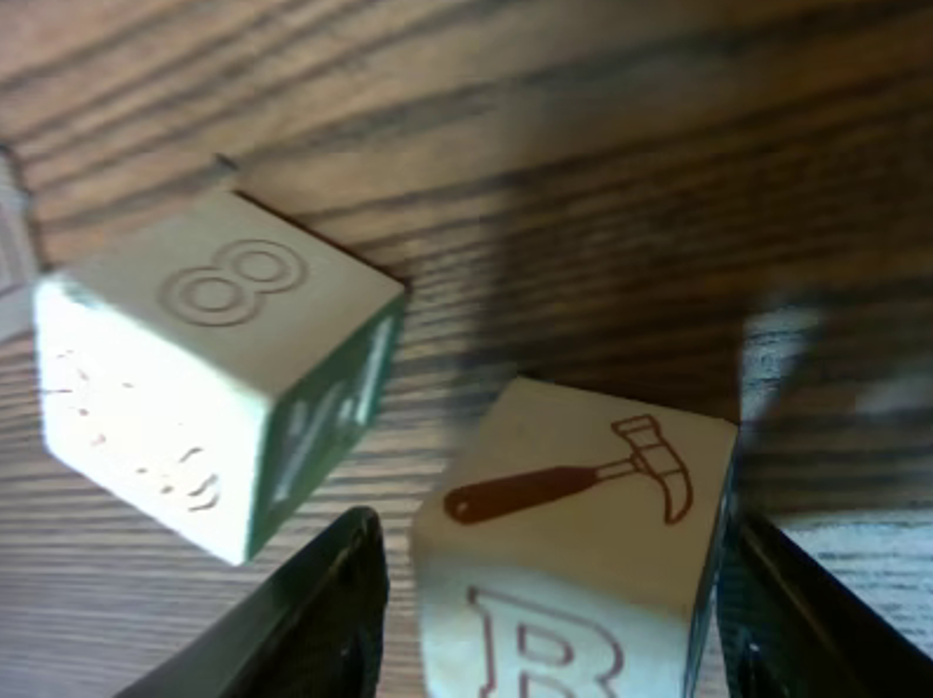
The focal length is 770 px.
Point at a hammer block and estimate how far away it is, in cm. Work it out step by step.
Pixel: (567, 522)
Edge pixels: (415, 528), (712, 573)
Apparent span = sqrt((712 - 415)^2 + (573 - 528)^2) = 300 px
Actual span ≈ 3.1 cm
Depth = focal length * actual span / apparent span = 770 * 3.1 / 300 = 8.0 cm
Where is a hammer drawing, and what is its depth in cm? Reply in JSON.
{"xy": [478, 501], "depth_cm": 8.2}
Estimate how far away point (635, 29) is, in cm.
7.9
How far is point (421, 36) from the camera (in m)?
0.088
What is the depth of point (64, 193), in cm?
12.2
